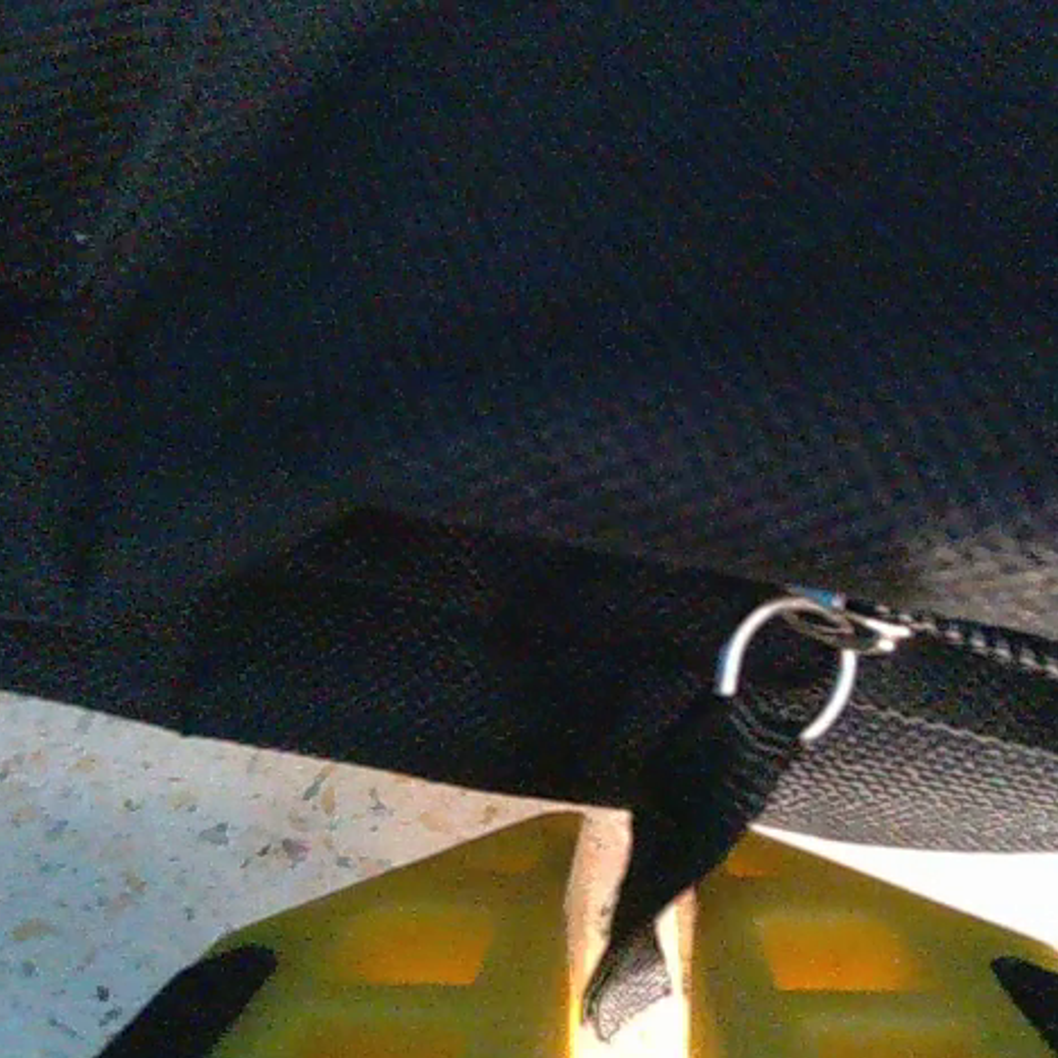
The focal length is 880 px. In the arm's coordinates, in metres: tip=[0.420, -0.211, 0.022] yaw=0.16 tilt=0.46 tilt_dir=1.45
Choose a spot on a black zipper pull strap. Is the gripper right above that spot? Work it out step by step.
Black zipper pull strap: at (688, 803)
Where the gripper would land: (631, 864)
Gap right in the picture ≈ 0.004 m
Gap up in the picture ≈ 0.010 m
Picture right, in the arm's axes = (cos(yaw), sin(yaw)) = (cos(0.16), sin(0.16)) = (0.987, 0.159)
Picture up, in the arm's axes = (-sin(yaw), cos(yaw)) = (-0.159, 0.987)
Move = gap right × picture right + gap up × picture up = 0.004 × (0.987, 0.159) + 0.010 × (-0.159, 0.987) = (0.002, 0.011) m
New position = tip + move = (0.420, -0.211) + (0.002, 0.011) = (0.422, -0.200) m
Length of the move = √(0.002² + 0.011²) = 0.011 m
Lined up (within 0.02 m)? 0.011 < 0.02, so yes
